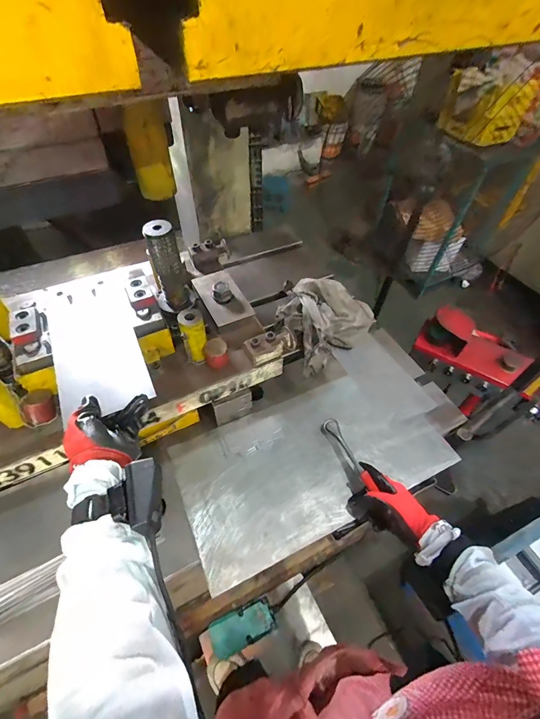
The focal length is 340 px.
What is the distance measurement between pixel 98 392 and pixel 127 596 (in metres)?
0.274

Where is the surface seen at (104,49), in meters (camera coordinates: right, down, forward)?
(-0.070, -0.132, 0.144)

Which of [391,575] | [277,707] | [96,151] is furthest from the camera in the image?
[391,575]

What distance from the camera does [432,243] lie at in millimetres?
2110

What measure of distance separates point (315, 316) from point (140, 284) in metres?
0.393

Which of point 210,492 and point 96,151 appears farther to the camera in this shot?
point 210,492

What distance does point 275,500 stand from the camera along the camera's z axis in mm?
609

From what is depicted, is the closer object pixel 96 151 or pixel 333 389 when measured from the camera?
pixel 96 151

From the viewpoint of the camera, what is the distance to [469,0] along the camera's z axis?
19.6 cm

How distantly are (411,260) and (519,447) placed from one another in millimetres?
1554

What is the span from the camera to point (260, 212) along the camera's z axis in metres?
2.107

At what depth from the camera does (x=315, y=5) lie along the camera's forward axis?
0.541 feet

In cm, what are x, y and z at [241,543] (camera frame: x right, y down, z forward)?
(-4.6, 30.4, 56.0)

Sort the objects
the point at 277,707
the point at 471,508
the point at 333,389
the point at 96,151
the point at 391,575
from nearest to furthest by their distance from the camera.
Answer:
the point at 96,151 → the point at 277,707 → the point at 333,389 → the point at 391,575 → the point at 471,508

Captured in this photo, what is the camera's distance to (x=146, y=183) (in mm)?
367

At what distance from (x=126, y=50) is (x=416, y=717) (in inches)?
16.19

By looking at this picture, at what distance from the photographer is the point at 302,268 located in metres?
1.031

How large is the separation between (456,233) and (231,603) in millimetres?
2224

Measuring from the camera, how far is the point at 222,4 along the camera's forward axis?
0.150 m

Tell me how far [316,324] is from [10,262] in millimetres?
1685

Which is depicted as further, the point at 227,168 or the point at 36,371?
the point at 227,168

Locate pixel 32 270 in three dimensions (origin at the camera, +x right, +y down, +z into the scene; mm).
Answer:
(-908, -342, 1294)

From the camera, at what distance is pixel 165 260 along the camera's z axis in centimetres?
54.9
